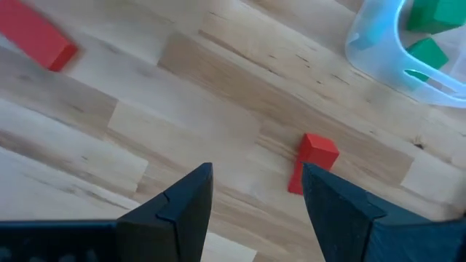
If a wiper moved leftward across the whole photo, which would it pass later, the red block at (x=26, y=28) or the small plain block at (x=437, y=15)? Return JSON.
Answer: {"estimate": "the red block"}
After turning the image a quarter turn counterclockwise, would the small plain block at (x=437, y=15) sit above or below the red block at (x=26, y=28)? Return JSON.
Answer: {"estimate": "above"}
